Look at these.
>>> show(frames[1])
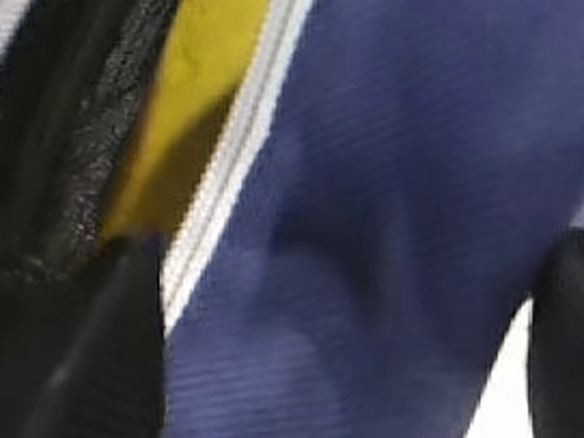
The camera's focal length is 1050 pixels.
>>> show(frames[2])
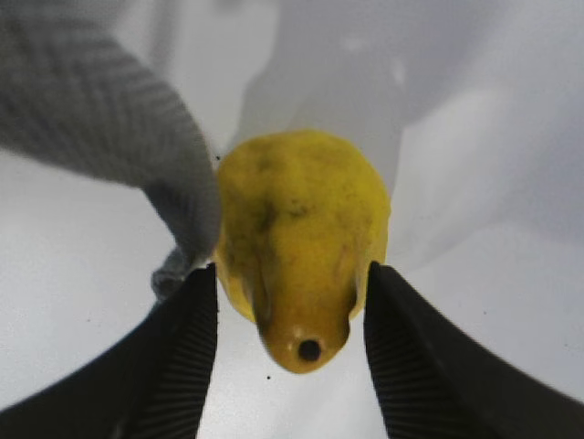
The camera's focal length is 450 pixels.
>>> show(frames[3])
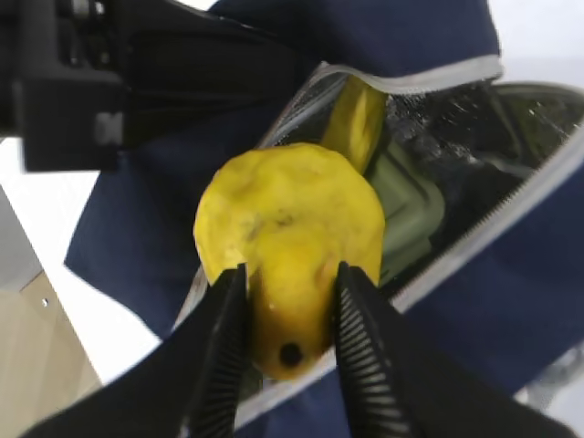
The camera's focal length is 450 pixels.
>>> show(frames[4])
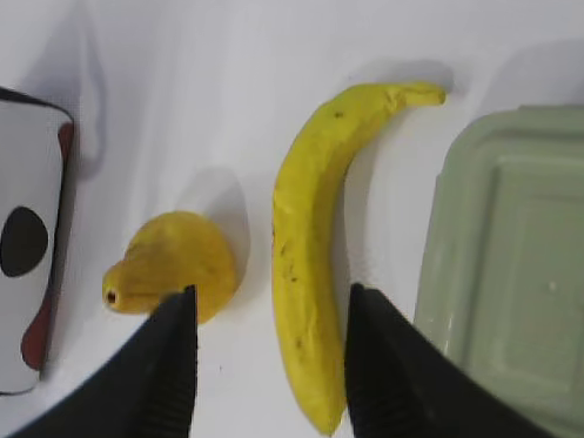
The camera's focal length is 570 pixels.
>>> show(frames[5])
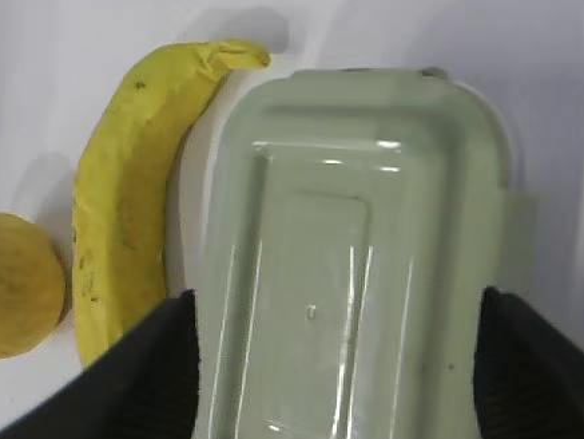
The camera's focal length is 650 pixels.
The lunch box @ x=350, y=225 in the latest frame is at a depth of 7.1 inches.
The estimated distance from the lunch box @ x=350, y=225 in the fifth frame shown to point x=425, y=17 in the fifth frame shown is 3.9 inches.
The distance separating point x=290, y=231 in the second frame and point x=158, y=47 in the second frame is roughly 4.4 inches.
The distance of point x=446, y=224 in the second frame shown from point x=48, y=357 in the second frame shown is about 7.6 inches.
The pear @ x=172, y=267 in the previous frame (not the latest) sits 13.5 inches from the camera.
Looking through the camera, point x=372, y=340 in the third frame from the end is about 3.2 inches away.
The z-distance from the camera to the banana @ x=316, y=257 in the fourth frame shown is 12.7 inches.
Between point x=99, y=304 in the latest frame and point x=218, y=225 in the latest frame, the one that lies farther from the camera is point x=99, y=304 in the latest frame.
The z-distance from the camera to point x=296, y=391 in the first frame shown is 5.2 inches.
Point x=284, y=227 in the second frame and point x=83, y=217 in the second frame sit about 4.7 inches from each other.
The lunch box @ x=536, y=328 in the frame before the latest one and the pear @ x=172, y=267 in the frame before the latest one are 7.9 inches apart.
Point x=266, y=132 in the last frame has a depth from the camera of 7.9 inches.
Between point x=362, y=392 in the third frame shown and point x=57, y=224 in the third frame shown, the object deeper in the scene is point x=57, y=224 in the third frame shown.
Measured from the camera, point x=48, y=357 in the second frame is 8.4 inches away.
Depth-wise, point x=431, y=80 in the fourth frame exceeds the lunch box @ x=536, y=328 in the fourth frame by 4.0 inches.
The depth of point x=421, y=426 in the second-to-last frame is 2.9 inches.
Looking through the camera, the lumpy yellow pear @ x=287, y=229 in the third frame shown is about 4.7 inches away.
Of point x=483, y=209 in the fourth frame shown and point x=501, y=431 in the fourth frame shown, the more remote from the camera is point x=483, y=209 in the fourth frame shown.
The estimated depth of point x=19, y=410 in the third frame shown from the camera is 50.0 inches.
